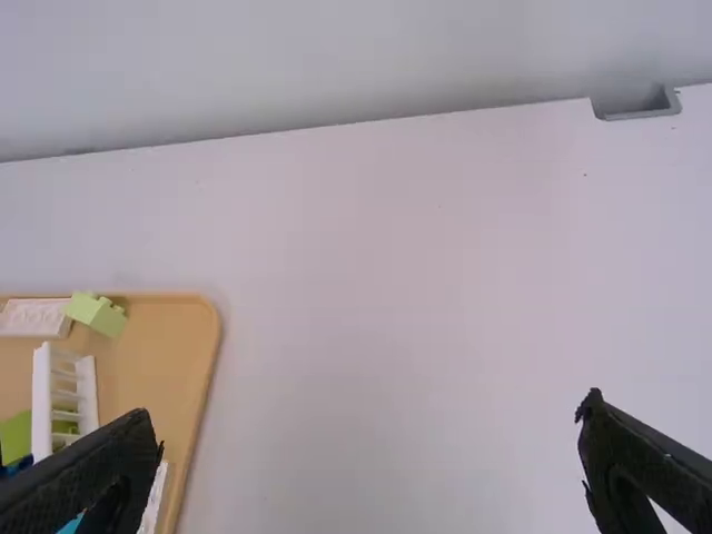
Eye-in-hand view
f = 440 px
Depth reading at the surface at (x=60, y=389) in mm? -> Approx. 308 mm
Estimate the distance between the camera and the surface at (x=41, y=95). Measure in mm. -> Approx. 441 mm
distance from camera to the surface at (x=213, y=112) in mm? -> Approx. 452 mm
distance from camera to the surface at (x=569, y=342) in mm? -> Approx. 287 mm
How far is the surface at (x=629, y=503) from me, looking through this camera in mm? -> Approx. 81 mm
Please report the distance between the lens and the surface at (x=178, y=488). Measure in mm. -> Approx. 281 mm
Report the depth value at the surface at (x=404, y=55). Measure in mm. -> Approx. 382 mm
